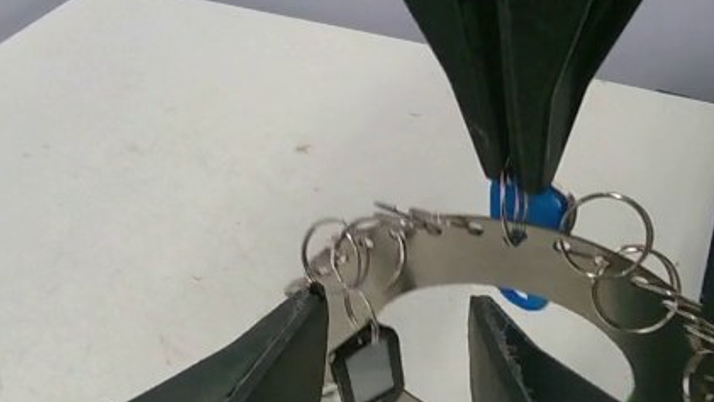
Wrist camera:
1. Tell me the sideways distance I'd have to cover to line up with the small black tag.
Left: 0.9 cm
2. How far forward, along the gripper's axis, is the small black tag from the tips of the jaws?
1.3 cm
